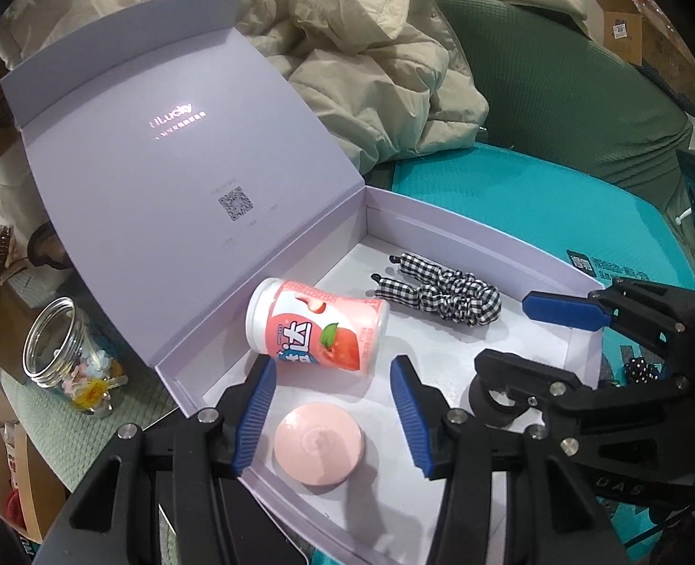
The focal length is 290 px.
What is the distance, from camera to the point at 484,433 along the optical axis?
0.067m

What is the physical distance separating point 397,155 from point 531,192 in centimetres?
21.3

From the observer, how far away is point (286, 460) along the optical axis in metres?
0.131

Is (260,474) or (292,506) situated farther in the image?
(260,474)

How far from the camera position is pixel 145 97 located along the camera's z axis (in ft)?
0.456

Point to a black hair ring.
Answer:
[496, 405]

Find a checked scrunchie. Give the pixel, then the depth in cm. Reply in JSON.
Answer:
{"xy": [441, 291], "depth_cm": 20.8}

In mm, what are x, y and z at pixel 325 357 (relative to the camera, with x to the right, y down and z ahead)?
(-13, 44, 162)

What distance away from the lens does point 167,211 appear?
150mm

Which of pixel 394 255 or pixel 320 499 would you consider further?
pixel 394 255

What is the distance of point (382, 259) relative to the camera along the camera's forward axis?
0.258 m

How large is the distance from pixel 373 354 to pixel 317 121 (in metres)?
0.198

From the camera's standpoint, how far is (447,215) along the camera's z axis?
214 millimetres

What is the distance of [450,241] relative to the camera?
22.5 cm

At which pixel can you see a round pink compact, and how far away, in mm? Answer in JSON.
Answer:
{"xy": [318, 444], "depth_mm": 136}

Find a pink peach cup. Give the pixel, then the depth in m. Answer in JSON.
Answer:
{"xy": [318, 333], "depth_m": 0.160}

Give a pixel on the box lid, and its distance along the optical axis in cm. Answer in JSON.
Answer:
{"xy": [158, 182], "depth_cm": 14.7}

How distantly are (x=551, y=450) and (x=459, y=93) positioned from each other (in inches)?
19.53

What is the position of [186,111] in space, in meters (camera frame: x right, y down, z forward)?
(-0.118, -0.128, 0.158)

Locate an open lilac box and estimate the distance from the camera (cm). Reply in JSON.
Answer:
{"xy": [464, 224], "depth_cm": 20.8}

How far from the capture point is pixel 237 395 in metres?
0.087

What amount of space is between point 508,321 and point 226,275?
21.2cm
